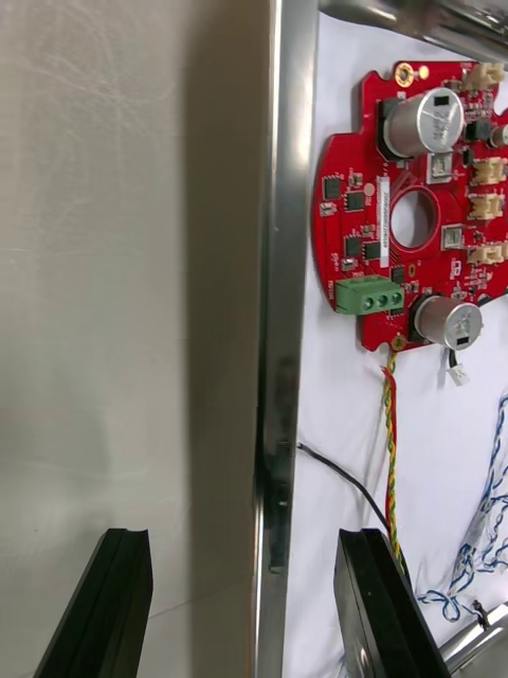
Could you estimate how far the spot at pixel (465, 604) is from the camera? Tell me briefly.
The range from the camera to the spot at pixel (465, 604) is 24.5 cm.
How far apart, point to point, are the spot at pixel (222, 515) and the spot at pixel (346, 460)? Tell me briefly.
The distance from the spot at pixel (222, 515) to the spot at pixel (346, 460) is 5.3 cm.
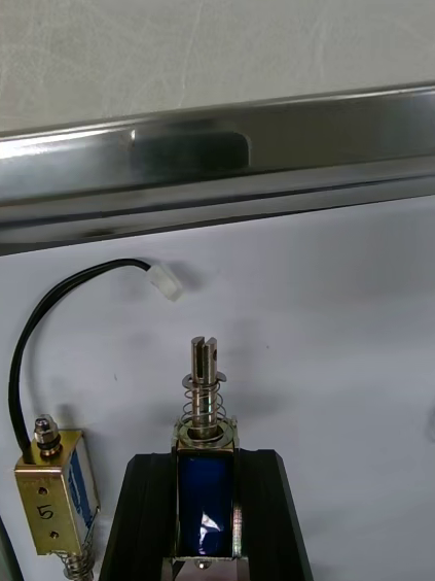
Could you estimate how far the spot at pixel (201, 46) is from the camera? Tell me briefly.
The range from the camera to the spot at pixel (201, 46) is 9.2 cm.
How far apart, point to point, are the spot at pixel (201, 46) and the metal tray near (279, 149)? Tell me briefly.
The distance from the spot at pixel (201, 46) to the metal tray near (279, 149) is 4.2 cm.
